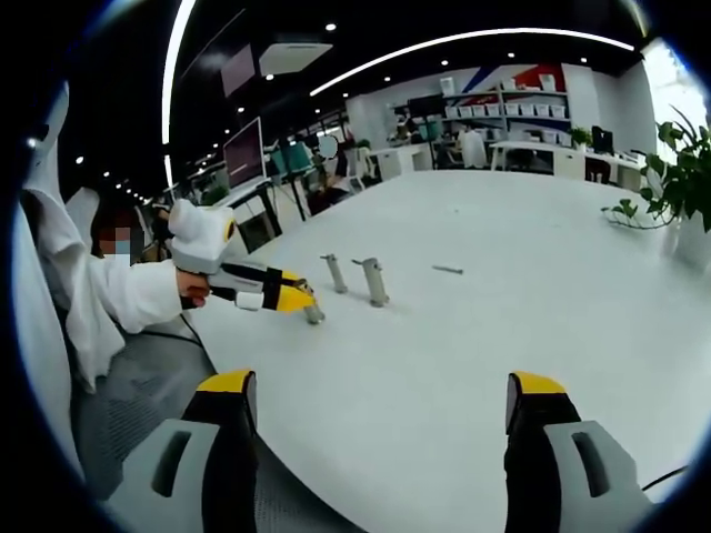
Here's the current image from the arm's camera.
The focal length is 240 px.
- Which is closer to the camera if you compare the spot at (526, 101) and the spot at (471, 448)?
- The spot at (471, 448).
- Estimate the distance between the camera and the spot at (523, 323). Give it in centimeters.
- Approx. 22.3cm.
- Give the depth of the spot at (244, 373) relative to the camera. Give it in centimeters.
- Approx. 9.2cm.
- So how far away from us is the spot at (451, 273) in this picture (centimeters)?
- Approx. 33.8cm.
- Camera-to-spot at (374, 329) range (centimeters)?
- Approx. 28.1cm.
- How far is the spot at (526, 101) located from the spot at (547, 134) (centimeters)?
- Approx. 85.1cm.
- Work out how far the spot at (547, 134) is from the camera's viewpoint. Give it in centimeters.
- Approx. 313.0cm.
